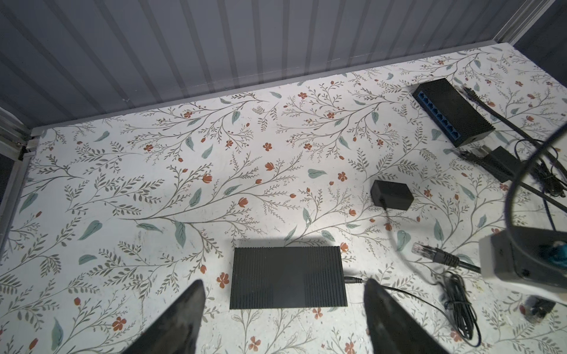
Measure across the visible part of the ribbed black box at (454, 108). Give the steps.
Real span ≈ 7.3 cm
Edges: (438, 125), (465, 99)
Span in pixels = √((465 - 438)² + (125 - 99)²) = 37 px
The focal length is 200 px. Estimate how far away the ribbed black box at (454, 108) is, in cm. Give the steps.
Distance = focal length · real span / span in pixels = 200 · 7.3 / 37 = 39.5 cm
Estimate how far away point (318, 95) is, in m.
0.43
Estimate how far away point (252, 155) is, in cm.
35.7
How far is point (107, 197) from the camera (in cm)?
31.4
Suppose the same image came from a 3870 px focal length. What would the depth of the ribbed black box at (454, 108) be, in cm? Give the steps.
Distance = focal length · real span / span in pixels = 3870 · 7.3 / 37 = 763.5 cm
